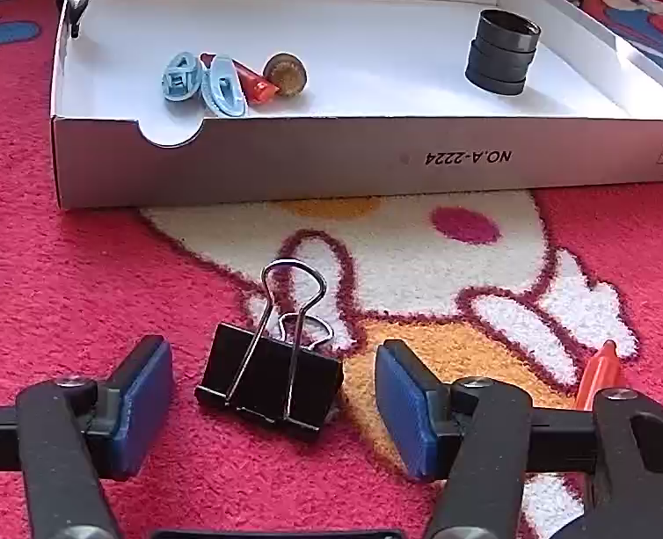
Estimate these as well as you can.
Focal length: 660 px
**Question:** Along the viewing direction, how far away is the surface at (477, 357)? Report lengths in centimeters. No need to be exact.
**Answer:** 19 centimeters

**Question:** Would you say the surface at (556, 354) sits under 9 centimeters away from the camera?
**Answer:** no

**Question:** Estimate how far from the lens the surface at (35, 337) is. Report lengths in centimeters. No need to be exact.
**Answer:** 17 centimeters

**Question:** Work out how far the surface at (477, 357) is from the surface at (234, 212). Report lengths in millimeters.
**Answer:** 94 millimeters

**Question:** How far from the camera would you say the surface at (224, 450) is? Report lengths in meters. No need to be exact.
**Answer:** 0.15 meters

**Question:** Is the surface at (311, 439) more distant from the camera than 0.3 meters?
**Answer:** no

